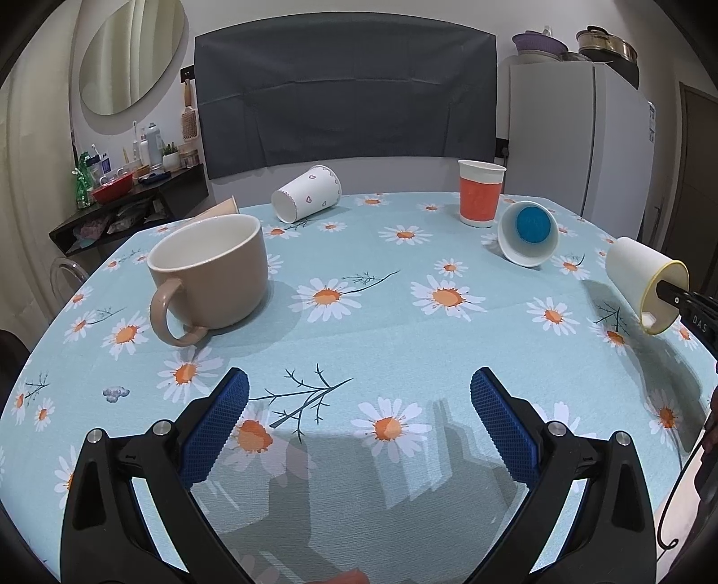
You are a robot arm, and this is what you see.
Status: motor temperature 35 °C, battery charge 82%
What's the z-distance of the heart-print cup seen at 308,193 from the camera, in centimetres?
=> 37.2 centimetres.
Find how much deeper the spot at pixel 514,165 is than the orange-banded cup seen at 479,193 in this image. (Unit: centimetres)
=> 60.9 centimetres farther.
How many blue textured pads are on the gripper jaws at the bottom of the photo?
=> There are two blue textured pads.
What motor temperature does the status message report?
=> 35 °C
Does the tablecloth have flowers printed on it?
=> Yes, it does.
Work out how far the beige mug seen at 216,274 is from the camera's viewpoint. (Unit: centimetres)
=> I'd estimate 16.3 centimetres.
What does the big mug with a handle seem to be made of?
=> It seems to be made of glazed ceramic.
